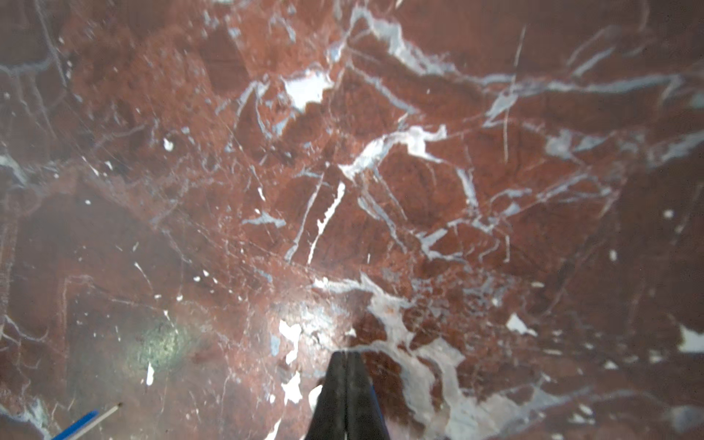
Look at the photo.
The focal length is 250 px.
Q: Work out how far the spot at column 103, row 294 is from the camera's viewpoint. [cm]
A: approx. 14.0 centimetres
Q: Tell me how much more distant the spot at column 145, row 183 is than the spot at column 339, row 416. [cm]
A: approx. 6.7 centimetres
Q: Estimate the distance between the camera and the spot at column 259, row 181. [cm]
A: approx. 11.4 centimetres
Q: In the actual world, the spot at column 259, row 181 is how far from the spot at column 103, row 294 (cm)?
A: approx. 11.6 centimetres
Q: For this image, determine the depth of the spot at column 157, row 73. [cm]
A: approx. 12.8 centimetres
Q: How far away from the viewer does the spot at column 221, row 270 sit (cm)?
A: approx. 12.0 centimetres
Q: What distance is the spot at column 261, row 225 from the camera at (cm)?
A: approx. 11.4 centimetres
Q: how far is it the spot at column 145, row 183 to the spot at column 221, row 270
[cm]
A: approx. 6.3 centimetres
